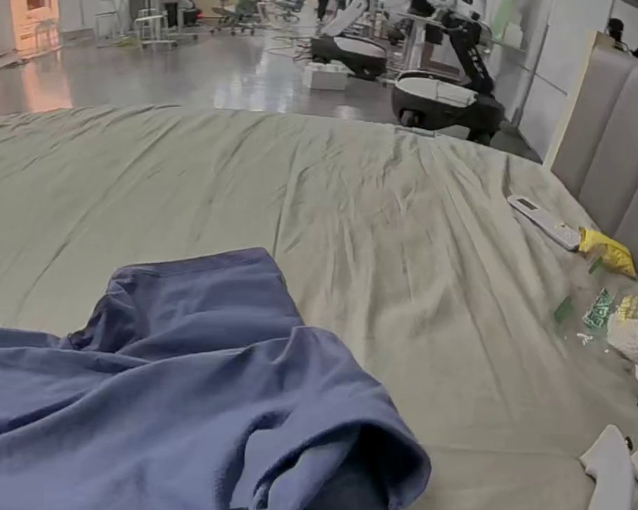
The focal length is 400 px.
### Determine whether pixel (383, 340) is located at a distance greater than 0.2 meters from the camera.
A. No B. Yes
B

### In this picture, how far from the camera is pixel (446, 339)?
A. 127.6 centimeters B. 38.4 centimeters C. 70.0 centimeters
B

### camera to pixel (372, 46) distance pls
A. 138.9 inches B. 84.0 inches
A

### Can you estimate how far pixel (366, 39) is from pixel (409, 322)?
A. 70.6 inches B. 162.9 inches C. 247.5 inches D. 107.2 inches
B

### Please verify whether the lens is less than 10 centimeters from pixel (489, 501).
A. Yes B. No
B

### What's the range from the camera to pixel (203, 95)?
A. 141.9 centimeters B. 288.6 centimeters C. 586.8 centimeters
B

